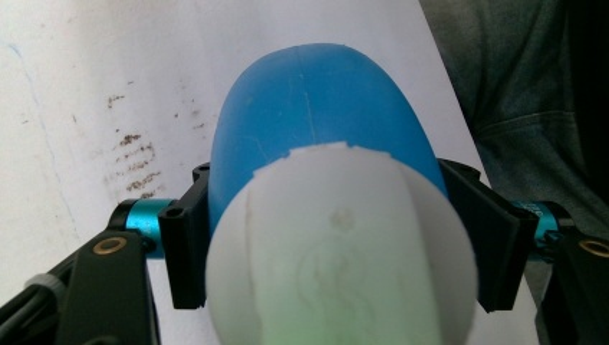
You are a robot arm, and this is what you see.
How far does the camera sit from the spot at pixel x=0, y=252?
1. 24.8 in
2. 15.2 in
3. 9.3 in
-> 3
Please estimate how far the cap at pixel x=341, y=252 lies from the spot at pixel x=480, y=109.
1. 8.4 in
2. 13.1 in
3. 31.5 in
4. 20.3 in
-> 2
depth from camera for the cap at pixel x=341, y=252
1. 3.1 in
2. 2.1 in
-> 2
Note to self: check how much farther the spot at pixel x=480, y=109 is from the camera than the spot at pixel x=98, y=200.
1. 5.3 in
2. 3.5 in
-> 2
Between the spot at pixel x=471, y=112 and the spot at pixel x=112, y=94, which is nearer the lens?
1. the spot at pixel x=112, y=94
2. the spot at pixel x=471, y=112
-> 1
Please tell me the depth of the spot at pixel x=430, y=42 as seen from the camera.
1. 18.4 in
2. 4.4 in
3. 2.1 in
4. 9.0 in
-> 4
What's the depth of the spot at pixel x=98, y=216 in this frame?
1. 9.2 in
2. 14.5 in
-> 1
